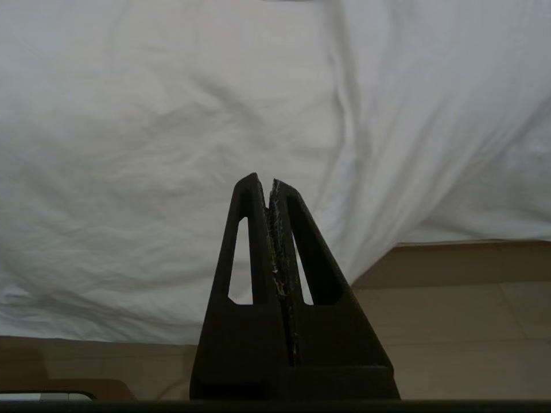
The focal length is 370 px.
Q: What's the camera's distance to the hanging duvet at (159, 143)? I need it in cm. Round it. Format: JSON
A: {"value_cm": 37}
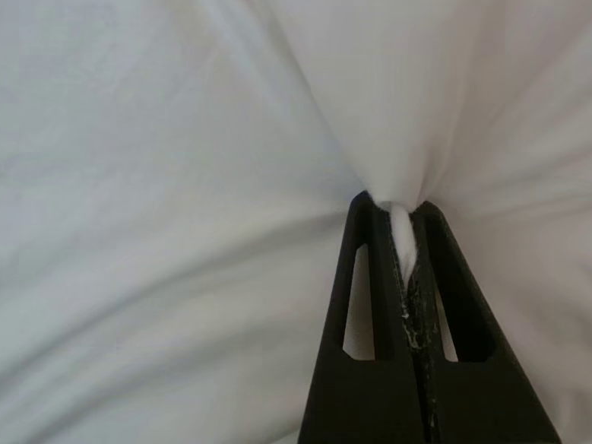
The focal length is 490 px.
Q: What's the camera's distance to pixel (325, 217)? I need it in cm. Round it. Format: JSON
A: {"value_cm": 15}
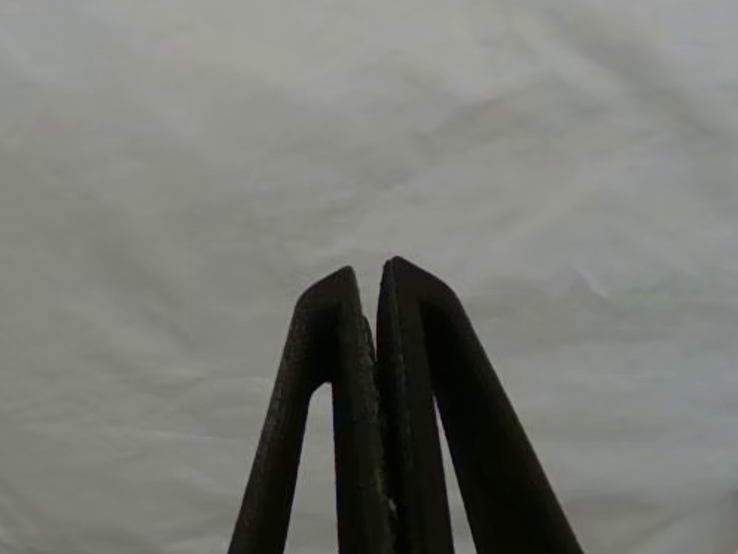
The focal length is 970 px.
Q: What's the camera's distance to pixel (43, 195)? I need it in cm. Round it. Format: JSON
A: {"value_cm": 39}
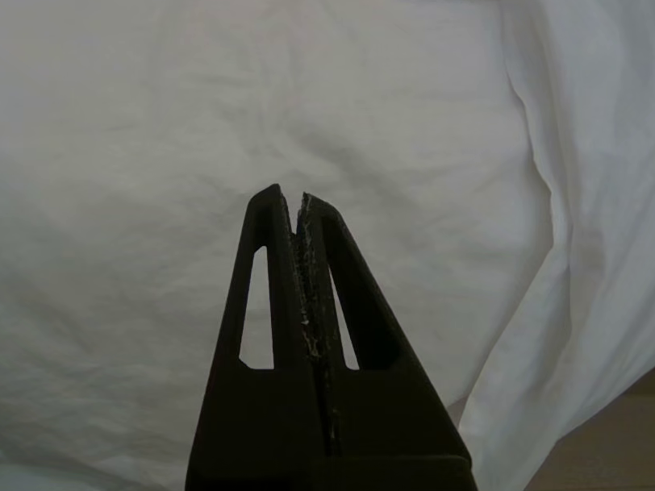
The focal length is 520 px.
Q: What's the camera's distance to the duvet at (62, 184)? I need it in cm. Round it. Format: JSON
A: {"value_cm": 29}
